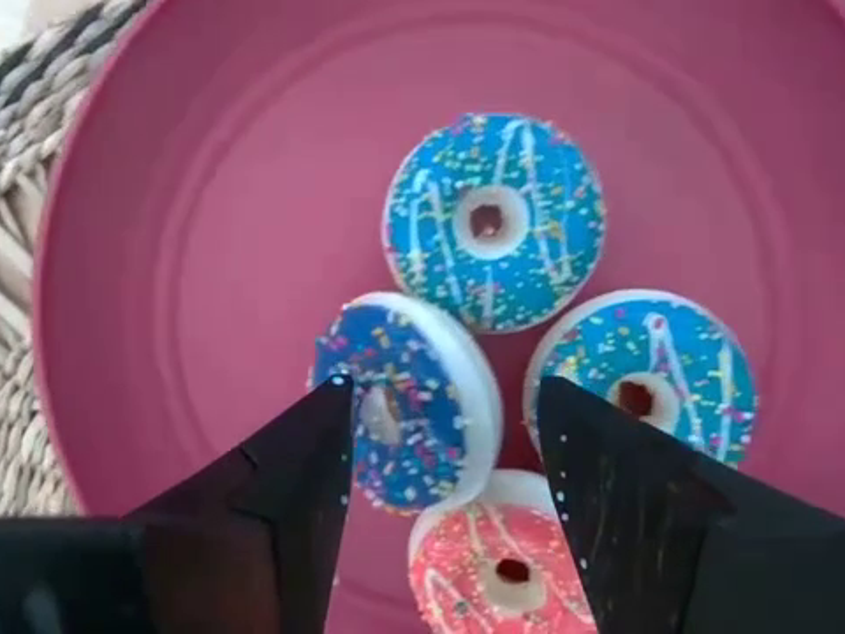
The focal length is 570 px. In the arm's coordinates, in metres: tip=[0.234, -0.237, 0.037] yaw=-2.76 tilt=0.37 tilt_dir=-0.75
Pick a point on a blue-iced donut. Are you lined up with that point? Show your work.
Blue-iced donut: at (495, 201)
Spot straight below the gripper: (451, 411)
Gap right in the picture ~ 0.009 m
Gap up in the picture ~ 0.043 m
Picture right, in the arm's axes = (cos(yaw), sin(yaw)) = (cos(-2.76), sin(-2.76)) = (-0.928, -0.372)
Picture up, in the arm's axes = (-sin(yaw), cos(yaw)) = (0.372, -0.928)
Move = gap right * picture right + gap up * picture up = 0.009 * (-0.928, -0.372) + 0.043 * (0.372, -0.928) = (0.008, -0.043) m
New position = tip + move = (0.234, -0.237) + (0.008, -0.043) = (0.242, -0.280) m
Distance to move = sqrt(0.008**2 + (-0.043)**2) = 0.044 m
Lined up (within 0.02 m)? 0.044 >= 0.02, so no
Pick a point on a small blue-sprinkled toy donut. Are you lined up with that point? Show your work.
Small blue-sprinkled toy donut: at (396, 344)
Spot straight below the gripper: (451, 411)
Gap right in the picture ~ -0.011 m
Gap up in the picture ~ 0.013 m
Picture right, in the arm's axes = (cos(yaw), sin(yaw)) = (cos(-2.76), sin(-2.76)) = (-0.928, -0.372)
Picture up, in the arm's axes = (-sin(yaw), cos(yaw)) = (0.372, -0.928)
Move = gap right * picture right + gap up * picture up = -0.011 * (-0.928, -0.372) + 0.013 * (0.372, -0.928) = (0.015, -0.008) m
New position = tip + move = (0.234, -0.237) + (0.015, -0.008) = (0.249, -0.245) m
Distance to move = sqrt(0.015**2 + (-0.008)**2) = 0.017 m
Lined up (within 0.02 m)? 0.017 < 0.02, so yes
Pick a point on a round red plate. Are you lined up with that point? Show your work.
Round red plate: at (729, 104)
Spot straight below the gripper: (451, 411)
Gap right in the picture ~ 0.056 m
Gap up in the picture ~ 0.062 m
Picture right, in the arm's axes = (cos(yaw), sin(yaw)) = (cos(-2.76), sin(-2.76)) = (-0.928, -0.372)
Picture up, in the arm's axes = (-sin(yaw), cos(yaw)) = (0.372, -0.928)
Move = gap right * picture right + gap up * picture up = 0.056 * (-0.928, -0.372) + 0.062 * (0.372, -0.928) = (-0.029, -0.078) m
New position = tip + move = (0.234, -0.237) + (-0.029, -0.078) = (0.205, -0.315) m
Distance to move = sqrt((-0.029)**2 + (-0.078)**2) = 0.083 m
Lined up (within 0.02 m)? 0.083 >= 0.02, so no
